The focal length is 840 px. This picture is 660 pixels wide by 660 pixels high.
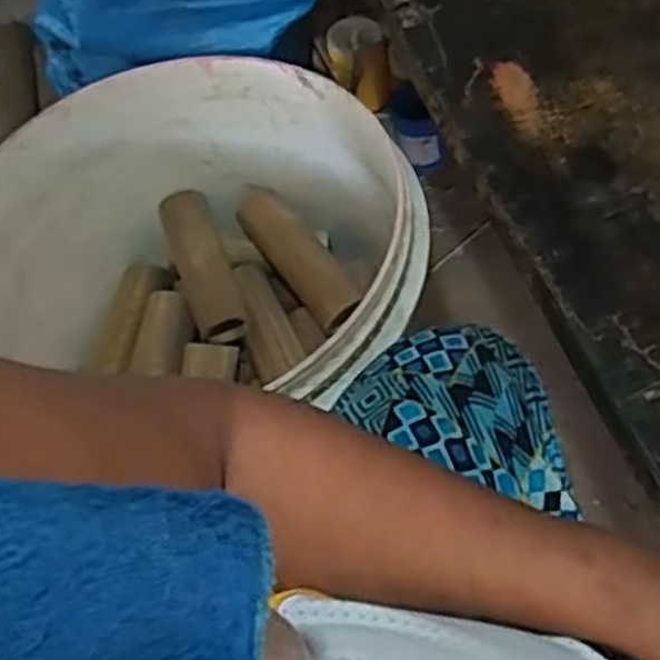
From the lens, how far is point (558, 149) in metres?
0.677

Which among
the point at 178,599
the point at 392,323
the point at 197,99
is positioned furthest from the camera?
the point at 197,99

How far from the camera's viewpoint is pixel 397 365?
0.630 m

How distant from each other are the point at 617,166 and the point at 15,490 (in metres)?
0.558

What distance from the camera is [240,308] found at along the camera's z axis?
915mm

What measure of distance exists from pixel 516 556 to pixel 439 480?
50 millimetres

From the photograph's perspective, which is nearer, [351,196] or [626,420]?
[626,420]

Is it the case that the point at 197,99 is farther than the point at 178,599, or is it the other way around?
the point at 197,99

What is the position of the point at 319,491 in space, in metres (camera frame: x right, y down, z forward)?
(-0.002, 0.071, 0.413)

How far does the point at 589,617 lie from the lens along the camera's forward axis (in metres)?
0.396

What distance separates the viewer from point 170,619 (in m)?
0.246

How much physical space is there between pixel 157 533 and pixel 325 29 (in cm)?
122.2

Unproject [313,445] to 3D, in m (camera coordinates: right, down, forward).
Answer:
(-0.005, 0.052, 0.425)

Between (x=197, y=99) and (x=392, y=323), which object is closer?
(x=392, y=323)

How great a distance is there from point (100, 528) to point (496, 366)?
42.9cm

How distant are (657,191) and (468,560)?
0.376m

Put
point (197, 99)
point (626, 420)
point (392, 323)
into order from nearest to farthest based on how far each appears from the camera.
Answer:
point (626, 420) < point (392, 323) < point (197, 99)

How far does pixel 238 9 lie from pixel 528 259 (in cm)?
39.9

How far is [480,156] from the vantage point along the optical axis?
0.688 meters

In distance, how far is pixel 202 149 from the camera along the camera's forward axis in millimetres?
933

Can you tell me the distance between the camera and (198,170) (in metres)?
0.957

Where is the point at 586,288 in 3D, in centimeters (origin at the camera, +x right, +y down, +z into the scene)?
(19.1, -3.0, 61.2)

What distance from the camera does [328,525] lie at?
40.9cm
